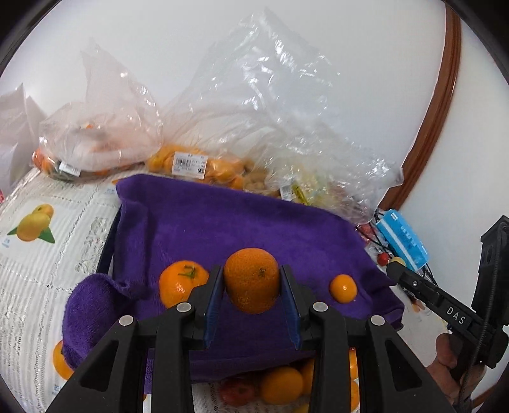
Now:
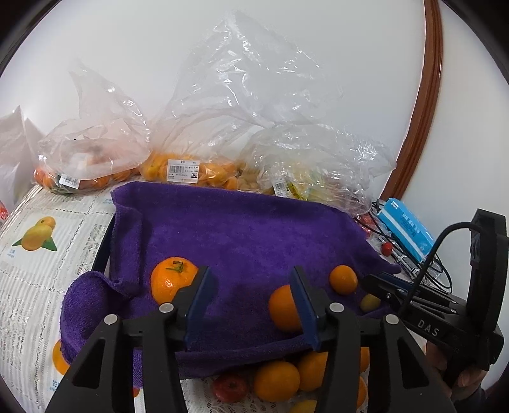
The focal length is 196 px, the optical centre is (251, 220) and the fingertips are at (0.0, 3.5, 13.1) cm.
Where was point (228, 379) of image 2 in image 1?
[237, 384]
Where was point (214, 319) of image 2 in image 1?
[222, 324]
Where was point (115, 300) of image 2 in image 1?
[121, 304]
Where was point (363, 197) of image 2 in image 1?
[366, 207]
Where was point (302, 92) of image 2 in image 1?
[319, 98]
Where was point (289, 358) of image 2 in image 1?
[293, 364]
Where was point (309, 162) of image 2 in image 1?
[317, 168]
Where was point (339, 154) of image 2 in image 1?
[351, 166]
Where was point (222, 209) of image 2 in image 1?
[228, 208]
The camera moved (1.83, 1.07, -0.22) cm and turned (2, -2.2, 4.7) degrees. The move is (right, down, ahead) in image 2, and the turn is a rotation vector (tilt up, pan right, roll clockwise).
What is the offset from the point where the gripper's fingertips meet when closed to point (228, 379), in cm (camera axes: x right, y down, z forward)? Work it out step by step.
Same point in image 1: (237, 384)
Lens distortion: too large to triangulate
Estimated depth ~ 9.7 cm
Right of the camera ~ -1.5 cm
Down from the camera ~ 10.5 cm
From the fingertips = (right, down, depth) - fingertips = (-1.5, 10.5, 9.7) - (0.0, 3.5, 13.1) = (-1.5, 7.0, -3.4) cm
Between the fingers? no
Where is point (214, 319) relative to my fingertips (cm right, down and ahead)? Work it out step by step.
Same point in image 1: (222, 324)
Lens distortion: noticeable, but triangulation still works here
Without the rotation = (222, 324) rotated by (-2, 2.2, -4.7) degrees = (238, 334)
Disparity in x = 238 - 214 = 24 px
Pixels from centre = 238 - 251 = -13 px
Depth = (focal length * move right - pixels from centre * move ahead) / disparity = (196 * 1.83 - (-13) * (-0.22)) / 24 = (358.68 - 2.86) / 24 = 355.82 / 24 = 14.8 cm
Right of the camera ~ -3.1 cm
Down from the camera ~ 8.3 cm
From the fingertips = (right, down, depth) - fingertips = (-3.1, 8.3, 14.8) - (0.0, 3.5, 13.1) = (-3.1, 4.8, 1.7) cm
Between the fingers? no
